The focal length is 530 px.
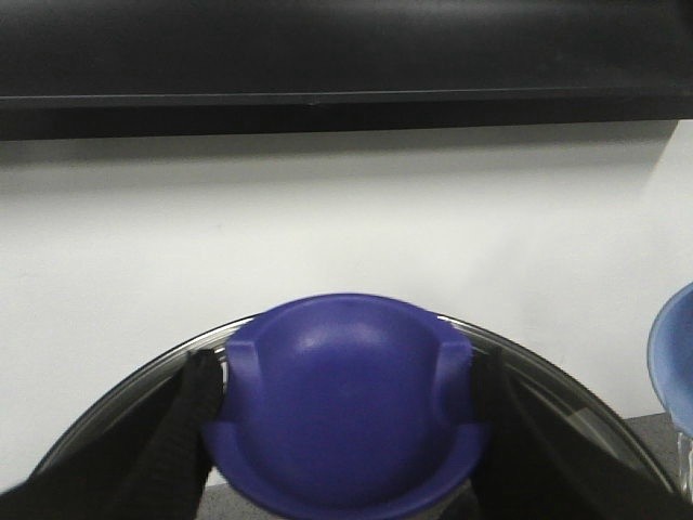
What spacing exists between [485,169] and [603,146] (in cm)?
10.1

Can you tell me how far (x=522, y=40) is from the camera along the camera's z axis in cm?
34.6

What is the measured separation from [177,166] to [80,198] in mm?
66

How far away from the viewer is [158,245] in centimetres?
37.8

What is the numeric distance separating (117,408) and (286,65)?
0.21 meters

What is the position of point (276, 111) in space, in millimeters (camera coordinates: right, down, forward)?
(-40, -72, 303)

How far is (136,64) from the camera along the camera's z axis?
0.29m

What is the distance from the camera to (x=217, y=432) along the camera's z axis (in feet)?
0.33

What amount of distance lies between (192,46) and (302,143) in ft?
0.34

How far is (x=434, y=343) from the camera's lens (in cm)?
12.3

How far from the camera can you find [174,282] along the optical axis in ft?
1.27

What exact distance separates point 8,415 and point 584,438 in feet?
1.42

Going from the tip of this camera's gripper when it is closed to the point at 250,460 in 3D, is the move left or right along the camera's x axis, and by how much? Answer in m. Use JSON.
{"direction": "left", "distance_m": 0.017}

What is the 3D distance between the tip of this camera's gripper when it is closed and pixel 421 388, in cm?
1.8

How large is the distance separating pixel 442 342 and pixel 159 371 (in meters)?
0.10

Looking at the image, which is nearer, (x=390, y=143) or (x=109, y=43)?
(x=109, y=43)

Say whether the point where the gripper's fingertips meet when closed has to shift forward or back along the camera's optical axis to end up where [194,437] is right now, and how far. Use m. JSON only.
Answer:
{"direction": "back", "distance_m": 0.021}

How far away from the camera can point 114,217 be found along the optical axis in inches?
14.39

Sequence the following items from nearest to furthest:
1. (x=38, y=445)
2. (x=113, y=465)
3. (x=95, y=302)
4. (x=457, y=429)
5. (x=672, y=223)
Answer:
1. (x=113, y=465)
2. (x=457, y=429)
3. (x=95, y=302)
4. (x=38, y=445)
5. (x=672, y=223)

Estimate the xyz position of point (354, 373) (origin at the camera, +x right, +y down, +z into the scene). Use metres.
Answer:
(0.002, 0.032, 0.127)

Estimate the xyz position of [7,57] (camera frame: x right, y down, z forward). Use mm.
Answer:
(-176, -93, 279)

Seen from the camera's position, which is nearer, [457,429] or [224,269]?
[457,429]

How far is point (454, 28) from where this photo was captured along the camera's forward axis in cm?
33.7

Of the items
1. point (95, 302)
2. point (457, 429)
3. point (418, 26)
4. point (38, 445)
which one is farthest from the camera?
point (38, 445)

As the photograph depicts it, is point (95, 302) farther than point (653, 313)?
No

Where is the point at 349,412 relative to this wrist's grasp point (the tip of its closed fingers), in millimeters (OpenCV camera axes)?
(1, 6, 3)

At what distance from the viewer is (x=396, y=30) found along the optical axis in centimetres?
32.7
